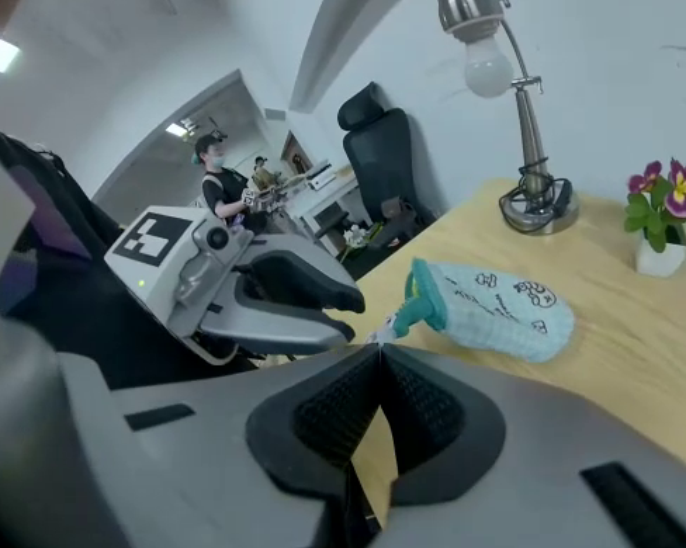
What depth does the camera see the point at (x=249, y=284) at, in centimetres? 16.3 centimetres
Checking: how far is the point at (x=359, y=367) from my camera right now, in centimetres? 9.5 centimetres
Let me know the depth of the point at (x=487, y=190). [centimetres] 43.5 centimetres
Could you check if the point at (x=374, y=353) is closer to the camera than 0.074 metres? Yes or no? no
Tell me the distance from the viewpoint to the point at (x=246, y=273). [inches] 6.5 inches
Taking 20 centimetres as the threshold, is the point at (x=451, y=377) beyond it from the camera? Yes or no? no
